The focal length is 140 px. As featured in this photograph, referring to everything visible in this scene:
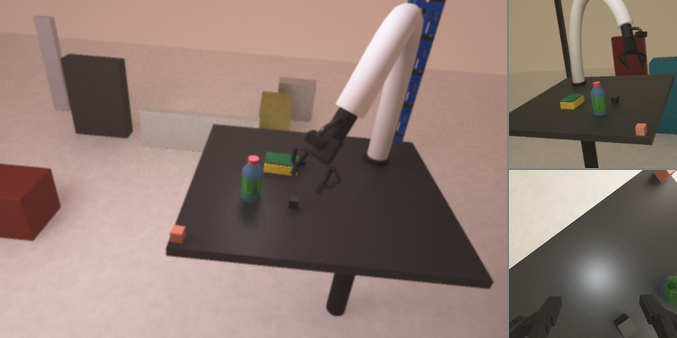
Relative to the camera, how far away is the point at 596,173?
1.226 m

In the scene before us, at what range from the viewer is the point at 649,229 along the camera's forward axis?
0.313 m

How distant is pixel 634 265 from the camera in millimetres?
297

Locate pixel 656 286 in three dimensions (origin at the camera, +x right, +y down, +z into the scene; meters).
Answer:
(0.136, 0.070, 0.298)

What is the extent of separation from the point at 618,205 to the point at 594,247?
0.109m

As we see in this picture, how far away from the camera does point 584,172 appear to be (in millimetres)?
1209

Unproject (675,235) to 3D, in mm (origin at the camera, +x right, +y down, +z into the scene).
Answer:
(191, -43, 321)

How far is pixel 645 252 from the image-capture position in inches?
12.00

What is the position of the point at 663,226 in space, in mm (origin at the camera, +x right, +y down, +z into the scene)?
(161, -62, 319)

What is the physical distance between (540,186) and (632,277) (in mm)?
1146

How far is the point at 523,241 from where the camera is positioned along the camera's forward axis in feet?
3.495

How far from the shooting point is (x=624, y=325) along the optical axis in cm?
25.2

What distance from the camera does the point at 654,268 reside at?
0.303m

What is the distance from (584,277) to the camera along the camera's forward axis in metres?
0.279
